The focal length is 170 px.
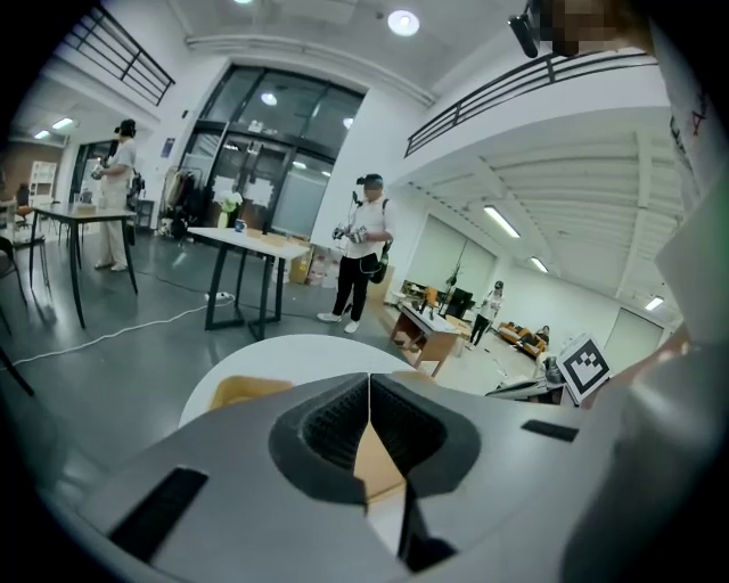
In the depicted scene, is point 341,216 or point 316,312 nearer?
point 316,312

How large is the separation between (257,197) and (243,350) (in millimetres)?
3902

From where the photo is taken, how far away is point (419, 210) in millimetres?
3790

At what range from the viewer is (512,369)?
9.287ft

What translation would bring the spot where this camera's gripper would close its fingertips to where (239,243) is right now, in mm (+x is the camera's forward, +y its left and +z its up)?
(724, 734, 317)

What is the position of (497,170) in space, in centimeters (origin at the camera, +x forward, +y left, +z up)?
(179.4, -183.6, 168.7)

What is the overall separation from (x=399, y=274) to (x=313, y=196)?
8.724 feet

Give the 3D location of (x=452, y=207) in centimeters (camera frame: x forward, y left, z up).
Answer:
(382.9, -214.8, 205.1)

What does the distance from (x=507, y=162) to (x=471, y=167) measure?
0.505 m

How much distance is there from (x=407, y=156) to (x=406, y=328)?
3.382 meters

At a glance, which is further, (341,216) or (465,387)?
(341,216)

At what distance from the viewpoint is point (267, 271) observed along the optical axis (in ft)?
3.398

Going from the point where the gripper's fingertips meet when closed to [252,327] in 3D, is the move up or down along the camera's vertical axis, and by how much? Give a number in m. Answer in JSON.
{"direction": "down", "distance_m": 0.259}

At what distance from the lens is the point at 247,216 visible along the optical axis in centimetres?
300.8

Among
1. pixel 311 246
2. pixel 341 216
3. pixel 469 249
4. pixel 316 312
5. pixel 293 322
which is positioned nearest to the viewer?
pixel 293 322

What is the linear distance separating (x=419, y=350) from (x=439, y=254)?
10.514 ft

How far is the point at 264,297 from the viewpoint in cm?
106.7

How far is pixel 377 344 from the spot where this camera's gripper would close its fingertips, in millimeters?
1820

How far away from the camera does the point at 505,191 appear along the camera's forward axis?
6.597 ft

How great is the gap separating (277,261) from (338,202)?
1.727 meters

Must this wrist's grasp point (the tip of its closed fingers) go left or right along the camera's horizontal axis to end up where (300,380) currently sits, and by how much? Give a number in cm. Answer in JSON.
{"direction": "left", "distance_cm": 13.1}

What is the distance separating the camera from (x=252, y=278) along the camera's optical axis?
89.08 inches

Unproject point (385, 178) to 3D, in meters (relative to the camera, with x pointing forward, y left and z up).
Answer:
(3.318, -0.395, 2.396)

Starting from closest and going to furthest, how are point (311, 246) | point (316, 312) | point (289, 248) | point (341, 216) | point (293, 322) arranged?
point (289, 248) < point (293, 322) < point (316, 312) < point (311, 246) < point (341, 216)

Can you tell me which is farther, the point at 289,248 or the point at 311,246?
the point at 311,246

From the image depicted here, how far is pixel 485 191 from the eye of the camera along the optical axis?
2.430m

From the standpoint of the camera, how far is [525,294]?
4669 mm
